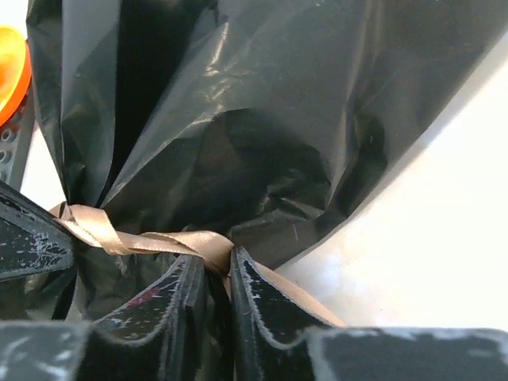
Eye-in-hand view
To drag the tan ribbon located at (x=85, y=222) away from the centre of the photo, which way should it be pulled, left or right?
left

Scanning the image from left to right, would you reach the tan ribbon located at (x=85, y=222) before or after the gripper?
before

